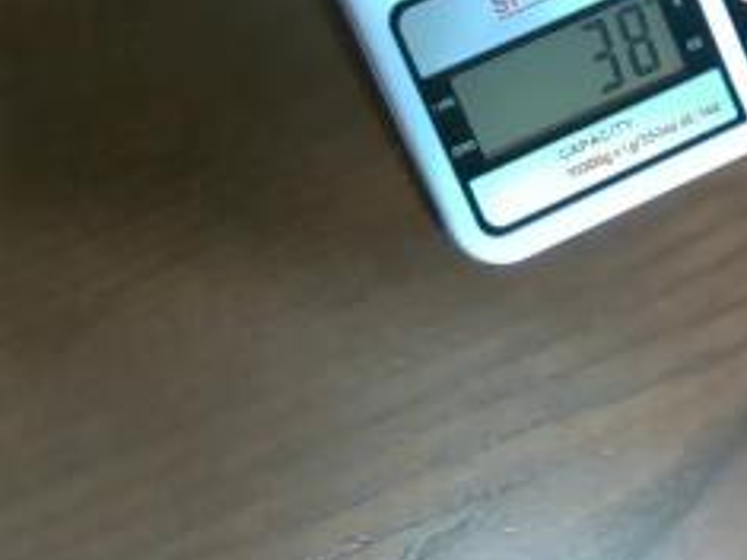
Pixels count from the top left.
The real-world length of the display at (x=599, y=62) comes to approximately 0.05 m.
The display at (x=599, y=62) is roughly 0.02 m across.
